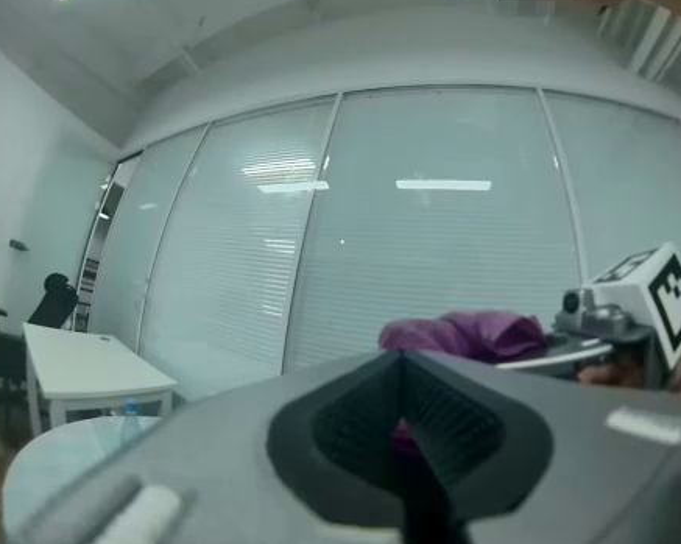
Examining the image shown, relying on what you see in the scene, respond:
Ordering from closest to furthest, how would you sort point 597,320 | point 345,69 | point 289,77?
point 597,320, point 345,69, point 289,77

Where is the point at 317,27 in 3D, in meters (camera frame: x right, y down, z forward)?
(-0.321, -2.111, 1.435)

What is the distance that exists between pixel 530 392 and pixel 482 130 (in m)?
1.19

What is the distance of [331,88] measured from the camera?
118.3cm

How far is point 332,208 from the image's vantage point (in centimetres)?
101.6

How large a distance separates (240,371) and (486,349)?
1114 mm

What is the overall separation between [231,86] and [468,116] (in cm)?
193.7

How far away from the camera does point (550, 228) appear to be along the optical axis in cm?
67.1

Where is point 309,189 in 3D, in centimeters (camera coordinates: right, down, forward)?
(-15.6, -38.8, 107.8)

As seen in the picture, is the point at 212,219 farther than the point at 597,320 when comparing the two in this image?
Yes

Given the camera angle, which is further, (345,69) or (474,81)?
(345,69)

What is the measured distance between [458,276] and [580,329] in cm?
70.7

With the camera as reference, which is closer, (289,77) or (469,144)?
(469,144)

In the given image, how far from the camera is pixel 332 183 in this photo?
3.421 ft

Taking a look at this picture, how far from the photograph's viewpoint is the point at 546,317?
642 mm

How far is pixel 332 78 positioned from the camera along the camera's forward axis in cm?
120.1

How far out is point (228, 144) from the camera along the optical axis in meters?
1.42

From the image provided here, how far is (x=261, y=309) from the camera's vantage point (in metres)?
1.04

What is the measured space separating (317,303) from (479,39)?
6.088ft

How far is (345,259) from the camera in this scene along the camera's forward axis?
0.95m

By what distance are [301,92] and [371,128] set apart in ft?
2.10

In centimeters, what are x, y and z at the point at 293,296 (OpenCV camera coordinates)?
(-19.5, 10.5, 99.9)

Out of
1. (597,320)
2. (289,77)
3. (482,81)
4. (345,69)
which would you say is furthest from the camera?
(289,77)
